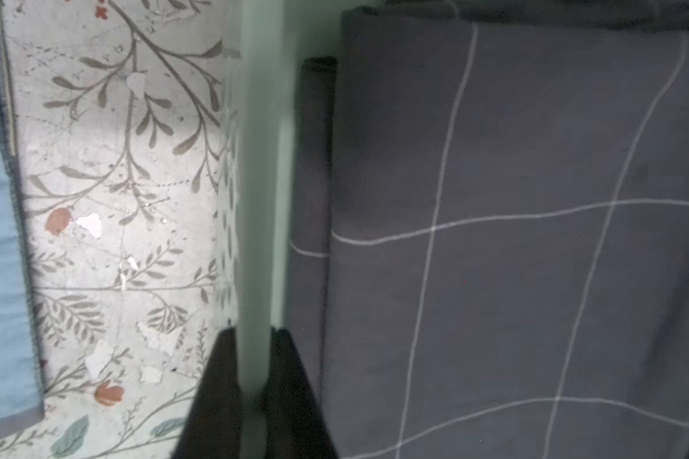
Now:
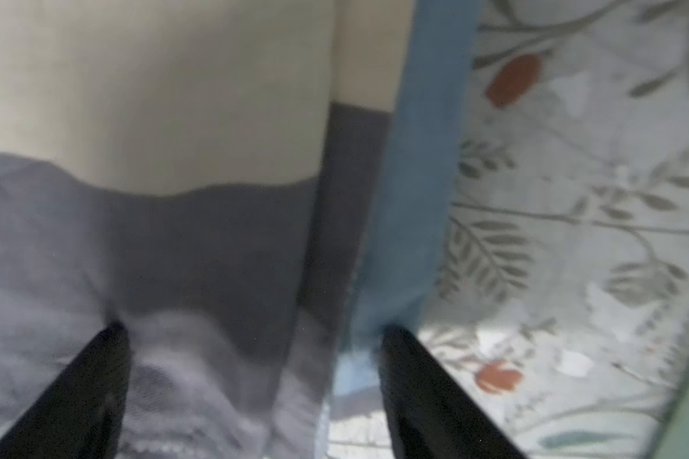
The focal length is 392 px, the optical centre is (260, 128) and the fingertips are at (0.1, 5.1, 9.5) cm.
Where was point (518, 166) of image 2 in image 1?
[76, 263]
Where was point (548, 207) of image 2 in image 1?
[100, 283]
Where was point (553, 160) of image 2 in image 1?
[93, 258]
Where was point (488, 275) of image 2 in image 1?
[80, 327]
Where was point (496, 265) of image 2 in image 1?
[83, 320]
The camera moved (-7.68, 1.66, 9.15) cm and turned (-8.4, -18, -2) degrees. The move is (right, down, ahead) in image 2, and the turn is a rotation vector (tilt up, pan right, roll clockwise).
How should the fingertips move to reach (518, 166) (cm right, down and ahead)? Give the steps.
Same point in image 1: (76, 263)
Lens distortion: small
With the camera's turn undone = (76, 263) rotated by (8.4, 18, 2) degrees = (212, 189)
Shift in x = 212 - 518 = -306 px
Pixels from centre = 212 - 260 = -48 px
Depth = (focal length * move right - pixels from centre * move ahead) / shift = (392 * (-7.68) - (-48) * 9.15) / (-306) = (-3010.56 - (-439.2)) / (-306) = -2571.36 / (-306) = 8.4 cm
Right of the camera = (x - centre x) * depth / focal length = (518 - 260) * 8.4 / 392 = 5.5 cm
Down from the camera = (y - centre y) * depth / focal length = (166 - 128) * 8.4 / 392 = 0.8 cm
From the fingertips = (right, down, depth) - fingertips = (5.5, 0.8, 8.4) - (0.1, 5.1, 9.5) = (5.4, -4.3, -1.1) cm
Would the fingertips close on that exact spot? no
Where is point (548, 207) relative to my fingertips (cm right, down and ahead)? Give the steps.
Same point in image 1: (100, 283)
Lens distortion: small
With the camera's turn undone = (100, 283) rotated by (8.4, 18, 2) degrees = (231, 208)
Shift in x = 231 - 548 = -317 px
Pixels from centre = 231 - 260 = -29 px
Depth = (focal length * move right - pixels from centre * move ahead) / shift = (392 * (-7.68) - (-29) * 9.15) / (-317) = (-3010.56 - (-265.35)) / (-317) = -2745.21 / (-317) = 8.7 cm
Right of the camera ~ 6.4 cm
Down from the camera ~ 1.6 cm
From the fingertips = (right, down, depth) - fingertips = (6.4, 1.6, 8.7) - (0.1, 5.1, 9.5) = (6.3, -3.5, -0.8) cm
Would the fingertips close on that exact spot? no
